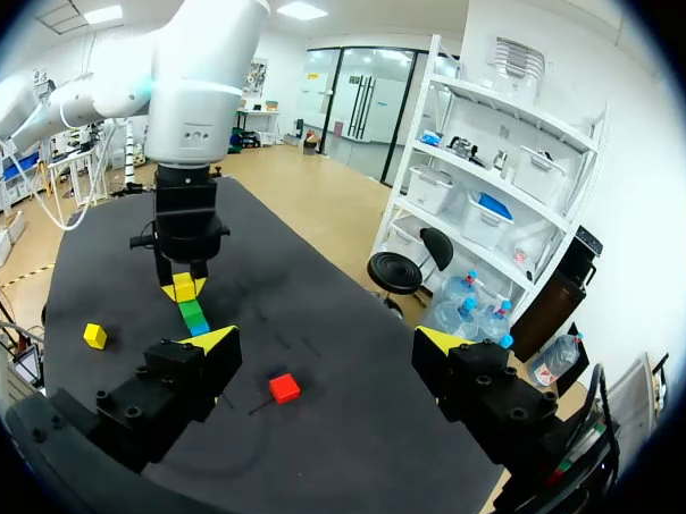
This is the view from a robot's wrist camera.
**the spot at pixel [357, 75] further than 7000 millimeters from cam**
no

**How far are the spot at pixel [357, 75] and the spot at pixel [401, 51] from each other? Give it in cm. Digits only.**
86.1

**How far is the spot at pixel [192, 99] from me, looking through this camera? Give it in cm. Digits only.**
14.0

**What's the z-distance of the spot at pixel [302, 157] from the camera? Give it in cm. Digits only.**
381.5

